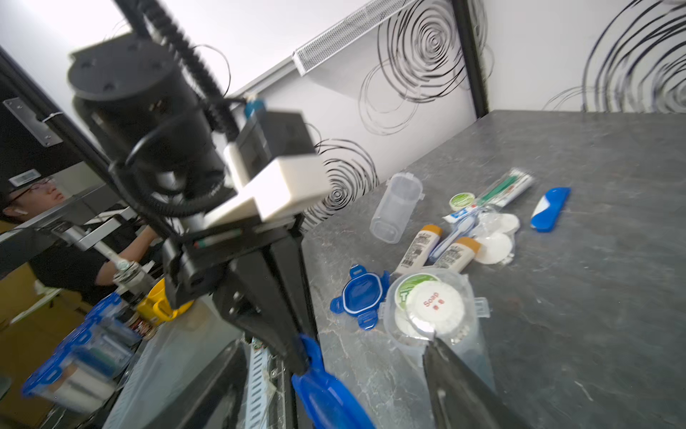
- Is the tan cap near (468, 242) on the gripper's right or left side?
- right
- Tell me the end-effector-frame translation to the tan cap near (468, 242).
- right by 20.8 cm, then down by 12.1 cm, then forward by 26.2 cm
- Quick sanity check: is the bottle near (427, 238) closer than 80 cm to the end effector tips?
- yes
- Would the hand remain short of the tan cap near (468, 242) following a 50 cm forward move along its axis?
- no
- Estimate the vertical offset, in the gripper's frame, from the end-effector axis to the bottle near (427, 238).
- down by 14.2 cm
